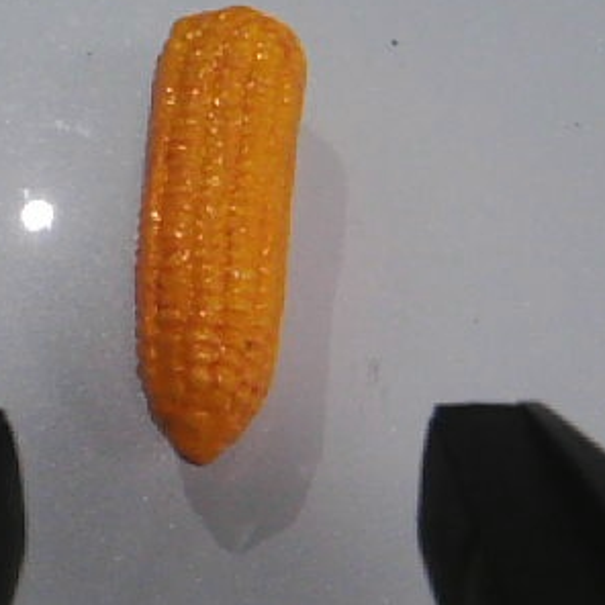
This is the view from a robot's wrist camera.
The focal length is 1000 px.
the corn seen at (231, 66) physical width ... 4.1 centimeters.
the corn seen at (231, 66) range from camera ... 28.9 centimeters.
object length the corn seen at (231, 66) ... 13.3 centimeters.
